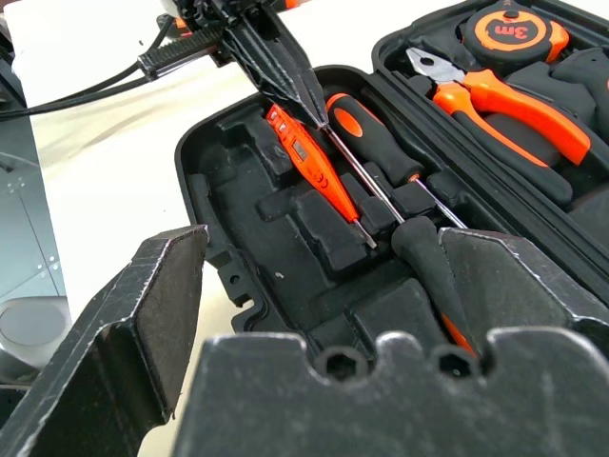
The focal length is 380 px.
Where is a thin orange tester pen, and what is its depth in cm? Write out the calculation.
Location: (312, 161)
Opposite edges: (312, 186), (333, 169)
Size in pixels = sqrt((333 - 312)^2 + (186 - 169)^2) = 27 px
Real size ≈ 1.6 cm
Distance from the camera = focal length * real size / size in pixels = 380 * 1.6 / 27 = 22.5 cm
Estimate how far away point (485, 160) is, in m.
0.198
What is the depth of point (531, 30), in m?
0.248
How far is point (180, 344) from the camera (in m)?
0.076
